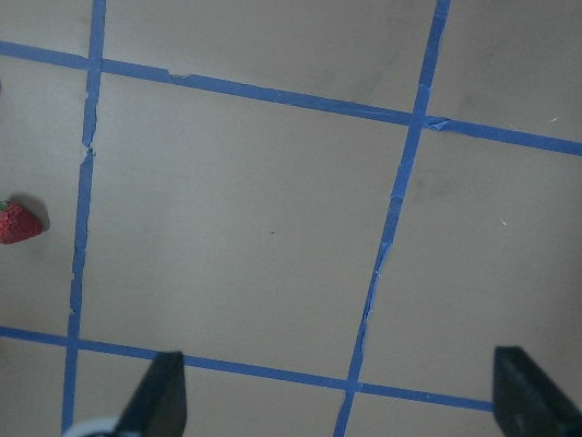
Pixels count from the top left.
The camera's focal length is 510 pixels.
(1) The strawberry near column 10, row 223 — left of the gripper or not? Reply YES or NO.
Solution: YES
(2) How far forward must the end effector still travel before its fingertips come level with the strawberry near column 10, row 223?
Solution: 0.215 m.
